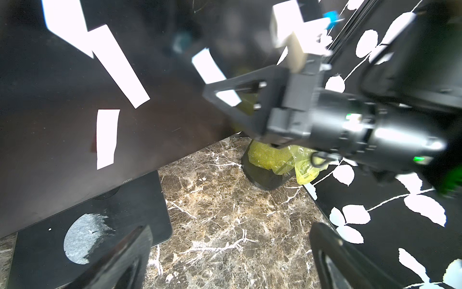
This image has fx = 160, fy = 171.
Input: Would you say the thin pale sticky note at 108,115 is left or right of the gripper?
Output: Left, as far as I can tell.
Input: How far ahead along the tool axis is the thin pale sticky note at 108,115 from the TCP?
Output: 10.4 centimeters along the approach axis.
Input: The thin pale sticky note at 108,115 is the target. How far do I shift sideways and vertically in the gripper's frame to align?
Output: Move the gripper 12.8 centimeters left and 3.2 centimeters up.
